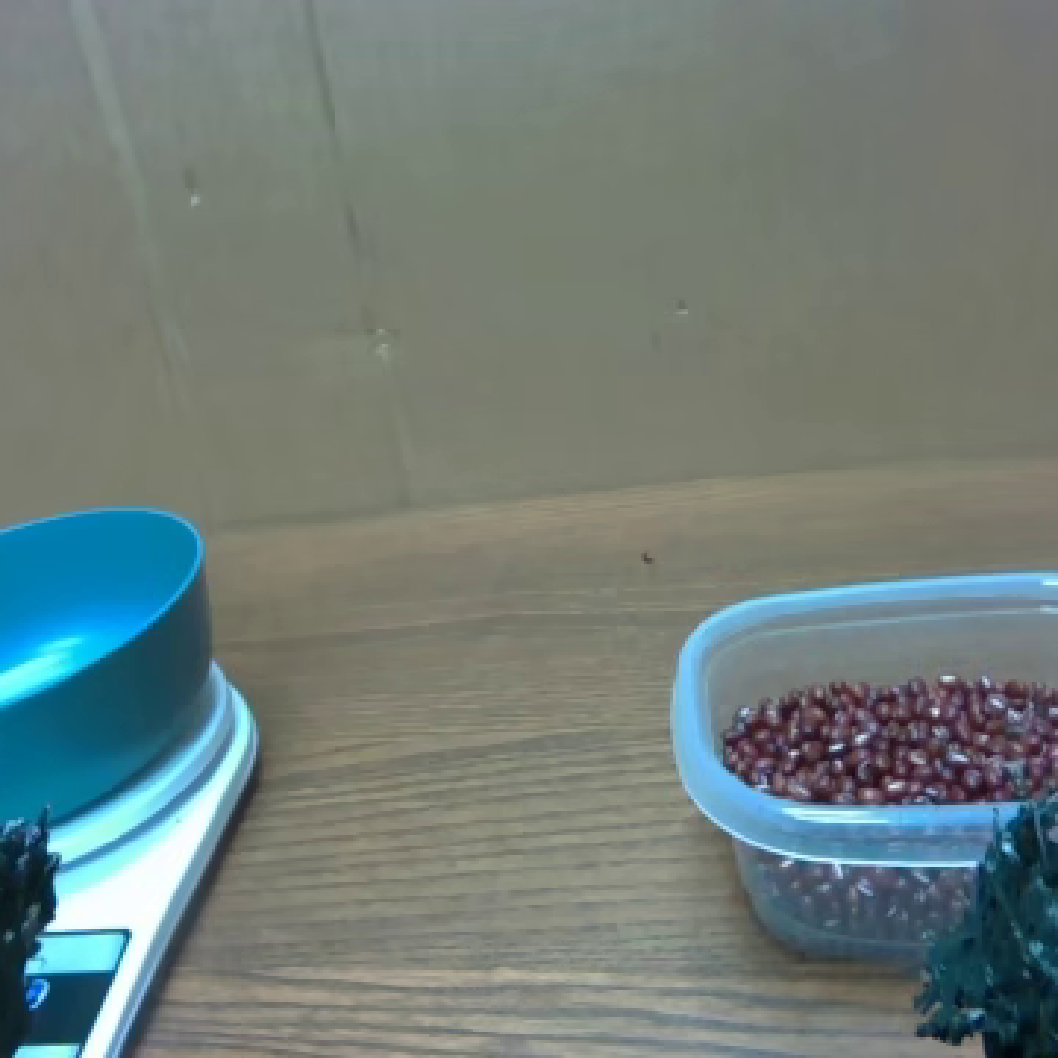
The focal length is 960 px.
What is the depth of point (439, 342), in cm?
60.6
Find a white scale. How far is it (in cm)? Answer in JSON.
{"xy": [142, 841], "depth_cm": 35.1}
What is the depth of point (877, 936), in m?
0.274
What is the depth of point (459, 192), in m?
0.565
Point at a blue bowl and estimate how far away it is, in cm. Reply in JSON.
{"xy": [48, 621], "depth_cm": 44.1}
